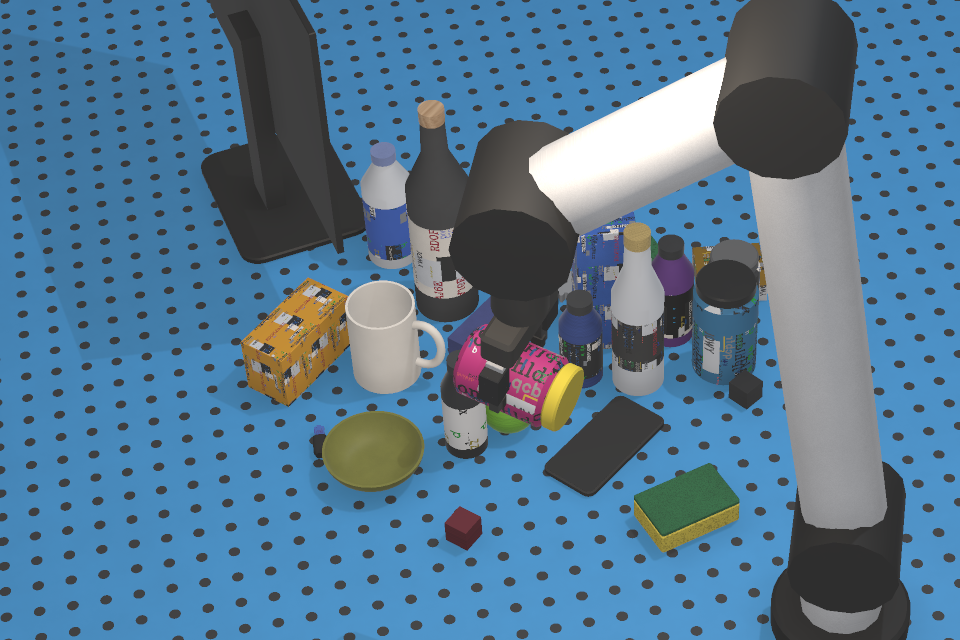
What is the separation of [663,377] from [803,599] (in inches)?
15.44

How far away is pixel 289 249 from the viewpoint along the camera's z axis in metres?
2.86

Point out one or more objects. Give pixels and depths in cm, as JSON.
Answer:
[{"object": "phone", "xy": [604, 446], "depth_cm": 260.0}, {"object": "bottle", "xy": [386, 209], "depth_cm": 276.6}]

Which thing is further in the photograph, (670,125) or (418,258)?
(418,258)

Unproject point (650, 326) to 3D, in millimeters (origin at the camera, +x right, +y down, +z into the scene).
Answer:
(191, 7, 2587)

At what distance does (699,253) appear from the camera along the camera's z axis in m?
2.79

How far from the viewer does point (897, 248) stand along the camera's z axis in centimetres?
281.5

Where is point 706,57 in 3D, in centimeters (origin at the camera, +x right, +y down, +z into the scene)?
(30.4, -35.2, 309.6)

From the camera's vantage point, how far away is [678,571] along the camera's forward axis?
2479 millimetres

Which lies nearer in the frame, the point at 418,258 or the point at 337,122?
the point at 418,258

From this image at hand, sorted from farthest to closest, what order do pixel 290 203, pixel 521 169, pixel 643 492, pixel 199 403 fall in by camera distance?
pixel 290 203, pixel 199 403, pixel 643 492, pixel 521 169

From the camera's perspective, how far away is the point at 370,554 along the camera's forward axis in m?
2.52

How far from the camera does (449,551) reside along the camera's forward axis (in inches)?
99.02

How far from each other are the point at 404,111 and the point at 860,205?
2.018 ft

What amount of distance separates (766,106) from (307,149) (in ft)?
2.96

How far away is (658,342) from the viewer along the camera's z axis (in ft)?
8.58

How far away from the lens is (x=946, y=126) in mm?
2970

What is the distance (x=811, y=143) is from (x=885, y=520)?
1.730 ft
